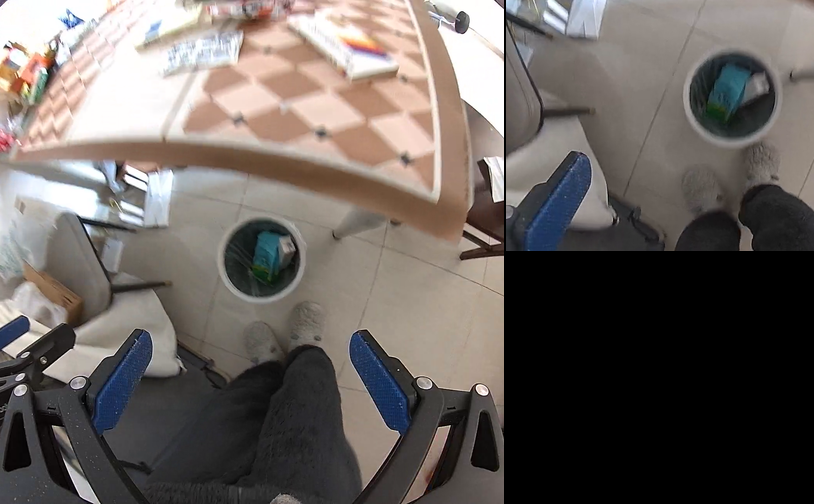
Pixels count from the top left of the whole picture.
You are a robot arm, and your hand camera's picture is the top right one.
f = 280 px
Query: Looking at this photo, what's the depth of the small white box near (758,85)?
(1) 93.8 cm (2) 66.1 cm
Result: 2
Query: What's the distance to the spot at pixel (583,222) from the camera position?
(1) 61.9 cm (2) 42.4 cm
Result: 1
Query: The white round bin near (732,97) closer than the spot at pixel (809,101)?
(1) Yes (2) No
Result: 1
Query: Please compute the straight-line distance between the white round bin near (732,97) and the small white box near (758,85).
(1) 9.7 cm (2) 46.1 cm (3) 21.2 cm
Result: 1
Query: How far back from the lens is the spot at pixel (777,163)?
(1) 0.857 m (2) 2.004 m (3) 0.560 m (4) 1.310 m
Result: 1
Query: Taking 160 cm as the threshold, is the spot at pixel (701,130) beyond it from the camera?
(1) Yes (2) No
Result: 2
